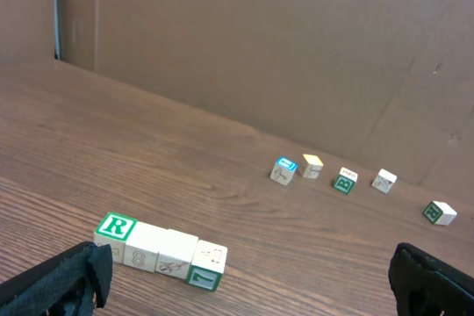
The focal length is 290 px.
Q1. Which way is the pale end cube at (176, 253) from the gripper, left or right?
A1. Left

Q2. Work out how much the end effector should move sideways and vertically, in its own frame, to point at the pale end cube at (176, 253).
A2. 0.055 metres left, 0.118 metres down

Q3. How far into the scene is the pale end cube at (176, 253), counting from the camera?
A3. 0.257 metres

